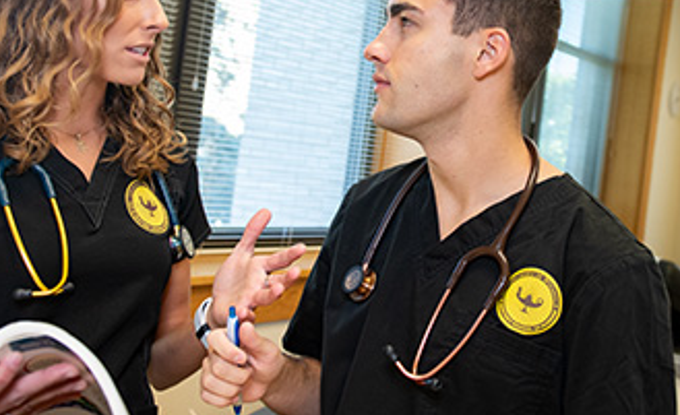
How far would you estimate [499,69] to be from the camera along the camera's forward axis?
1.35 metres

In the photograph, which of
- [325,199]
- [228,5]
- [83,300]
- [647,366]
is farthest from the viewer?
[325,199]

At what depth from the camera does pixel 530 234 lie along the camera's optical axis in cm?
124

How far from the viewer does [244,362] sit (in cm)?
117

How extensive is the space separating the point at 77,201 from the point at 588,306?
784 millimetres

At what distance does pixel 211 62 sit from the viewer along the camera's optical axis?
283 cm

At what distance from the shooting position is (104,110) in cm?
150

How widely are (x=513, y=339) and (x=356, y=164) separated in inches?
94.3

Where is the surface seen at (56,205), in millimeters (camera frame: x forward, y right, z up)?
(1305, -421, 5)

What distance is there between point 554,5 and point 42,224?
0.90 metres

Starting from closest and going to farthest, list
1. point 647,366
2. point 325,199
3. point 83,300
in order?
point 647,366 → point 83,300 → point 325,199

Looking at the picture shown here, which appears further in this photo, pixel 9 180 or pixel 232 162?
pixel 232 162

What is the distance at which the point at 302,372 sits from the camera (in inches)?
55.2

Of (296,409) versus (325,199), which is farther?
(325,199)

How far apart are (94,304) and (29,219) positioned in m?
0.16

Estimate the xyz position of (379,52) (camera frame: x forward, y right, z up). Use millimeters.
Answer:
(1369, 65, 255)

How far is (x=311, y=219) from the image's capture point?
11.1 ft

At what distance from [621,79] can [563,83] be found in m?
0.25

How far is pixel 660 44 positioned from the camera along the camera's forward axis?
3.31 metres

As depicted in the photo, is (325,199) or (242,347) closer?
(242,347)

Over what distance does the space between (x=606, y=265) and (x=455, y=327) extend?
232 mm

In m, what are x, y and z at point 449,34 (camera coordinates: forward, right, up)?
(1.34, 0.18, 0.28)

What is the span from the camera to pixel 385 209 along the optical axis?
4.68 feet
